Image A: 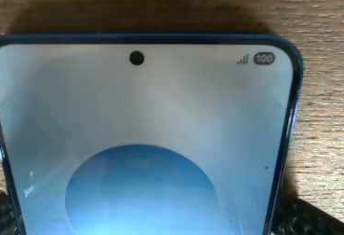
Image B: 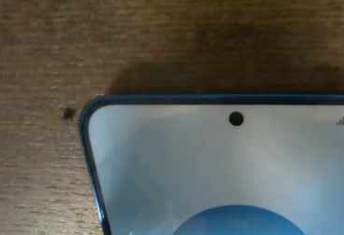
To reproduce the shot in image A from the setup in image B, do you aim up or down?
down
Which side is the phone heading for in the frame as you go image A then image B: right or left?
right
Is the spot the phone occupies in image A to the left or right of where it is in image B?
left
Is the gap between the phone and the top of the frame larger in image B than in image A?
yes
